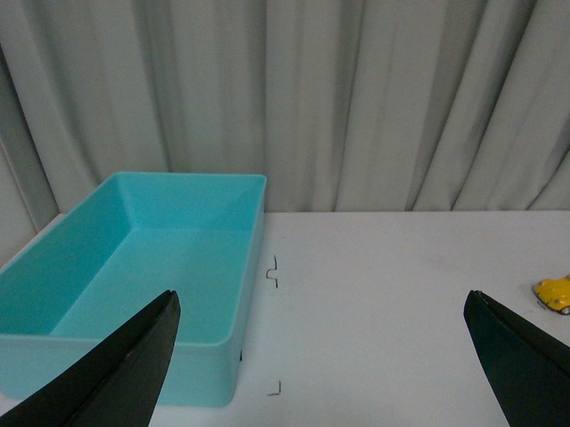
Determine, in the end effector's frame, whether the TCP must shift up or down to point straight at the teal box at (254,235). You'd move down.
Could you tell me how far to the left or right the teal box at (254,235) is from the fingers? Approximately 43 millimeters to the left.
